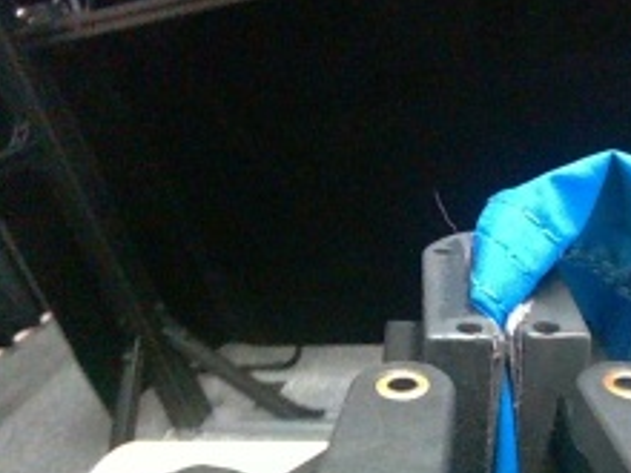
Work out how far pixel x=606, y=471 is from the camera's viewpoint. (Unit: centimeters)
About 6.0 cm
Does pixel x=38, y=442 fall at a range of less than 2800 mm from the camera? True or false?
True
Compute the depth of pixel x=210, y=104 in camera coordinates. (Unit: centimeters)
About 138.6 cm
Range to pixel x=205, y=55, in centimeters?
About 133.4 cm
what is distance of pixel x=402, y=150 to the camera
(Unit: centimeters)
About 124.7 cm
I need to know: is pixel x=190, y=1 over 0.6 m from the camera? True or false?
True
